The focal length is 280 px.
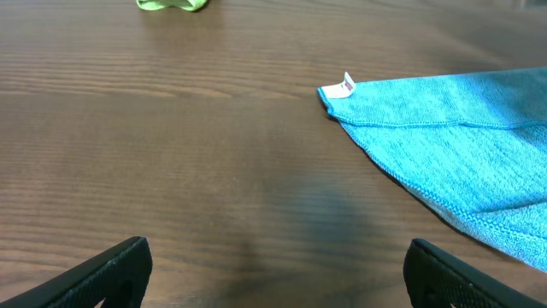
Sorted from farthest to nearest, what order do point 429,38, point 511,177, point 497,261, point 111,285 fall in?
point 429,38, point 511,177, point 497,261, point 111,285

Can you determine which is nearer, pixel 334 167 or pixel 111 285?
pixel 111 285

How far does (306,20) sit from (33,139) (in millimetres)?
362

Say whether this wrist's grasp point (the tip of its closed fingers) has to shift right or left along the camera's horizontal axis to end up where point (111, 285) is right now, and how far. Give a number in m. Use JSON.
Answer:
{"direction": "left", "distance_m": 0.044}

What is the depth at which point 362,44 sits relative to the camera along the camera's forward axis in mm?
372

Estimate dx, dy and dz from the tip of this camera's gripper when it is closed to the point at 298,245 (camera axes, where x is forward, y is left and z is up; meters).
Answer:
(0.113, -0.018, -0.035)

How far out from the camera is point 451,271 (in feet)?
0.233

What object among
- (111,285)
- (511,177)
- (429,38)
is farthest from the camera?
(429,38)

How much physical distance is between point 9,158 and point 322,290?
0.960 feet

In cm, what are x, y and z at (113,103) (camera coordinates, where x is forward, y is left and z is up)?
(29.3, 17.3, 5.5)

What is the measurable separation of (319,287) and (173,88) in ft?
0.817

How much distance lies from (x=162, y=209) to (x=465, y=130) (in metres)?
0.297

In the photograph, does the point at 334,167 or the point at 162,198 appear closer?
the point at 162,198

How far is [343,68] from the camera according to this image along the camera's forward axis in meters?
0.338

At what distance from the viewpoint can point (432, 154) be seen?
262 mm

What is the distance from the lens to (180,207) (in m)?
0.224

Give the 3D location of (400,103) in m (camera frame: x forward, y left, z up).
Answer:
(0.299, -0.135, 0.056)

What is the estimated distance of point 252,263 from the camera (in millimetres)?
200

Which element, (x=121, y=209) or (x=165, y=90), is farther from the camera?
(x=165, y=90)

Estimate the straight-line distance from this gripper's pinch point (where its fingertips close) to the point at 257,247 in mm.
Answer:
118

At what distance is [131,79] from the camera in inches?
12.49

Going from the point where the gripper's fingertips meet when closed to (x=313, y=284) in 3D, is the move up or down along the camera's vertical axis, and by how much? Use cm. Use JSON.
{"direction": "down", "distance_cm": 5.7}

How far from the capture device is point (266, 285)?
0.192 m

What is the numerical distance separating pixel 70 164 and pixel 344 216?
24.4 cm

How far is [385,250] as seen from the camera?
20.8 cm

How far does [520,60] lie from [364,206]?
326 mm

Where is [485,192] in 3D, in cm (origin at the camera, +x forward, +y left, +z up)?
(23.7, -18.1, -3.3)
